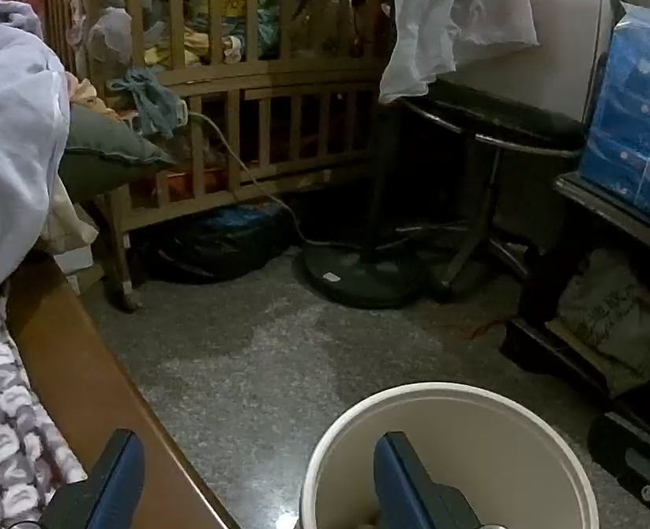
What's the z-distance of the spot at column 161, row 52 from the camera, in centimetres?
89.0cm
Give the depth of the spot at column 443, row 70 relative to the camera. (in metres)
0.945m
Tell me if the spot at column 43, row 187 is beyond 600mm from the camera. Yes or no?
no
